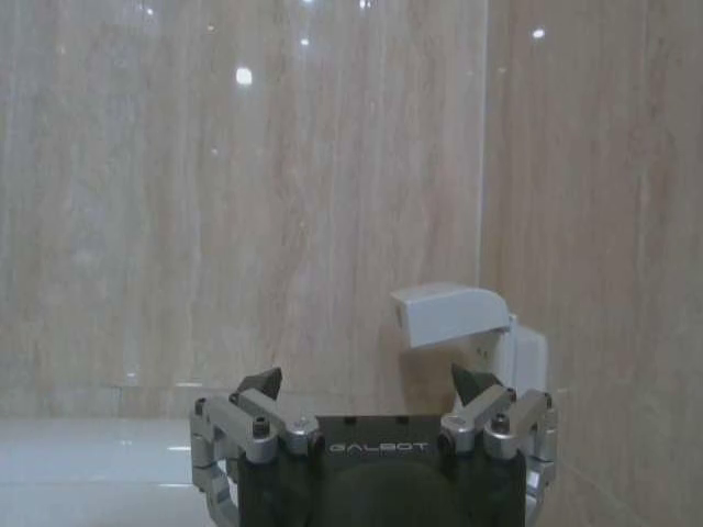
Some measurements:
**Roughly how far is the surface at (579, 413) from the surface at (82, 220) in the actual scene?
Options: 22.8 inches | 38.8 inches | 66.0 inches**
22.8 inches

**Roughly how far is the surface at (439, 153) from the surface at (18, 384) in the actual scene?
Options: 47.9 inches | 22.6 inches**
22.6 inches

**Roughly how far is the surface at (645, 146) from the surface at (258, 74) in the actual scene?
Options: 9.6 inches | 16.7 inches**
16.7 inches

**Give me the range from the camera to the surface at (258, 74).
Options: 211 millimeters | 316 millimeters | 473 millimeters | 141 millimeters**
473 millimeters

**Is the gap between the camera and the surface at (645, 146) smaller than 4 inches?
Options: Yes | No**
No

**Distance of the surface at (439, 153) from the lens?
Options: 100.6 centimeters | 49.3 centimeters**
49.3 centimeters

